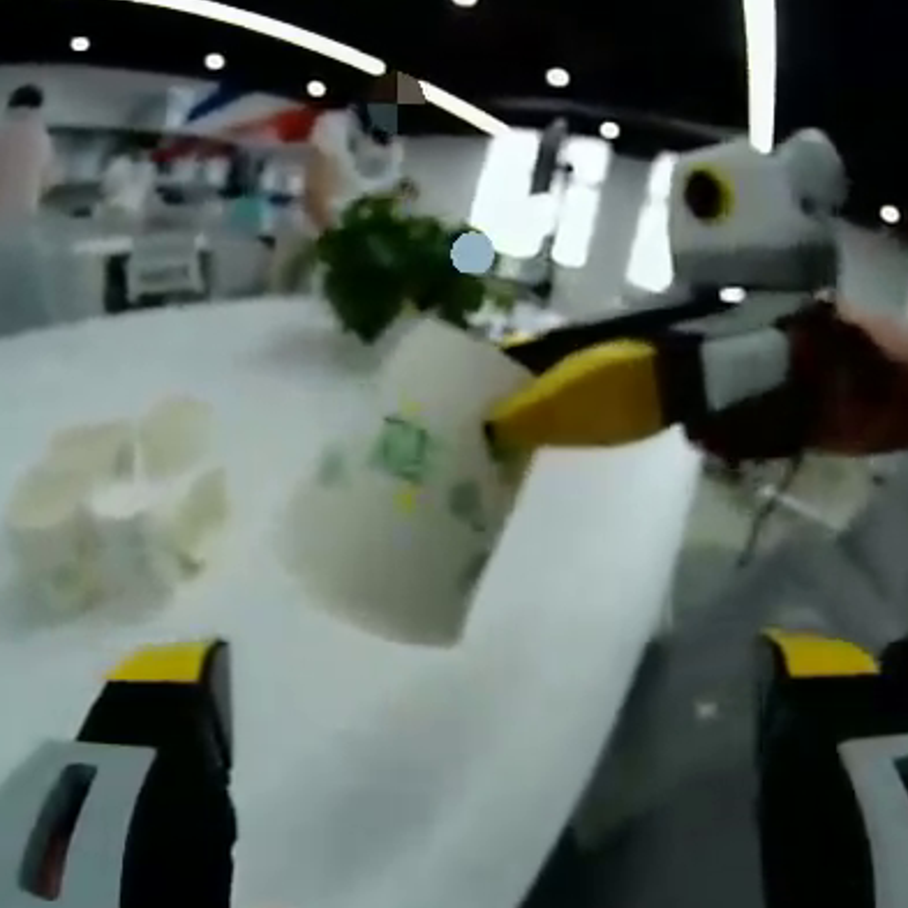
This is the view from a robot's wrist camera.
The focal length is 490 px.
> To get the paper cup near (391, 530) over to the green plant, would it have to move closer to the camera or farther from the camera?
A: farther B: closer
A: farther
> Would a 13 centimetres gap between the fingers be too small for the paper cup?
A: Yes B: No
B: No
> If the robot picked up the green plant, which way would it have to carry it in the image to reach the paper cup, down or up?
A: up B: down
B: down
